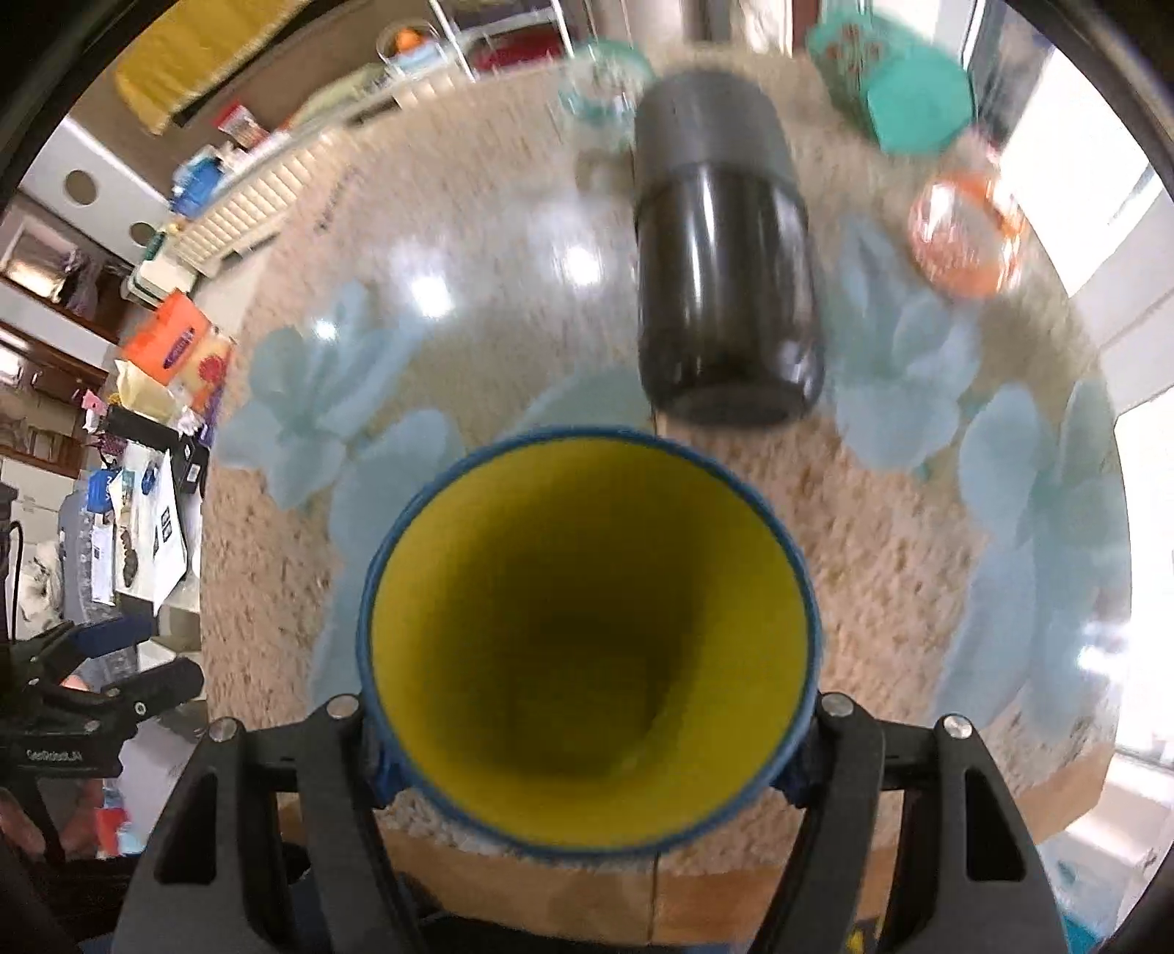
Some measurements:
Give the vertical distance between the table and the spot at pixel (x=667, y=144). It's 0.068 m up.
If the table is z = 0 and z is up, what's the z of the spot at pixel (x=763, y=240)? It's 0.064 m up.
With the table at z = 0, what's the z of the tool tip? The drop is 0.051 m.
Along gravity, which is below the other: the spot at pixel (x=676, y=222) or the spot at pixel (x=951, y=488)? The spot at pixel (x=951, y=488) is lower.
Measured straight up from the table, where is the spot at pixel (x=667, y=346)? Its height is 0.054 m.
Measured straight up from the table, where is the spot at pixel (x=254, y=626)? Its height is 0.000 m.
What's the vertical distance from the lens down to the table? The camera is at 0.182 m.
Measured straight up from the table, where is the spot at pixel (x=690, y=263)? Its height is 0.062 m.
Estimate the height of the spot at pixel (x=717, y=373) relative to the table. It's 0.054 m up.
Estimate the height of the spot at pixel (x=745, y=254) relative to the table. Its height is 0.064 m.
